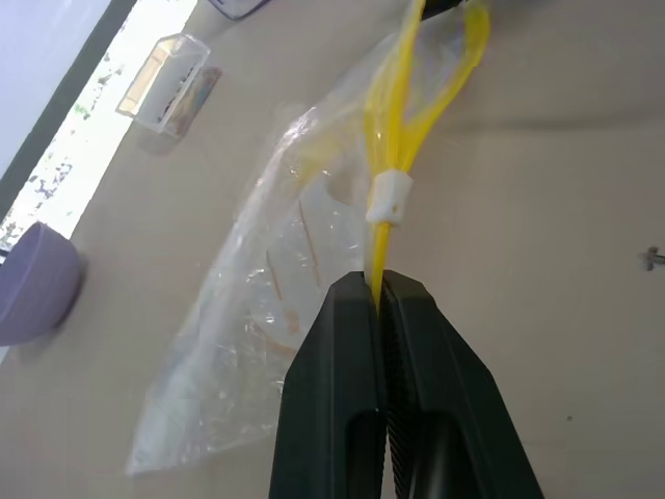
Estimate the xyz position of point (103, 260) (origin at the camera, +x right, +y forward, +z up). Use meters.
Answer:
(-0.225, 0.402, -0.005)

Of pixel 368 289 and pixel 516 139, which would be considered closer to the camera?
pixel 368 289

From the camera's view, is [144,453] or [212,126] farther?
[212,126]

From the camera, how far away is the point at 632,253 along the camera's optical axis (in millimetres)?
109

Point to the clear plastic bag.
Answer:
[280, 292]

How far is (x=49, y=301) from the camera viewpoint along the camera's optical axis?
14.74 inches

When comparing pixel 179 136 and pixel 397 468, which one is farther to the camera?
pixel 179 136

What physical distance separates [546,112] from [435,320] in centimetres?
11.0

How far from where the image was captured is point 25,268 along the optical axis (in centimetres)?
43.5

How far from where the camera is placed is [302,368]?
6.7 centimetres

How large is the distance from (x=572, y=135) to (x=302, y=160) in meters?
0.130

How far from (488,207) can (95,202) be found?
1.708 feet

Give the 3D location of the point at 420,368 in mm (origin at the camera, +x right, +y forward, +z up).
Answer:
(14, 63, -18)

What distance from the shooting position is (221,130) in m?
0.342

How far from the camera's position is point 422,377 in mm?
62

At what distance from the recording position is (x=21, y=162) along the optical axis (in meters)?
0.626

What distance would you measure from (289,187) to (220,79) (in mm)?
238

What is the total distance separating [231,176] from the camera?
28.9 cm
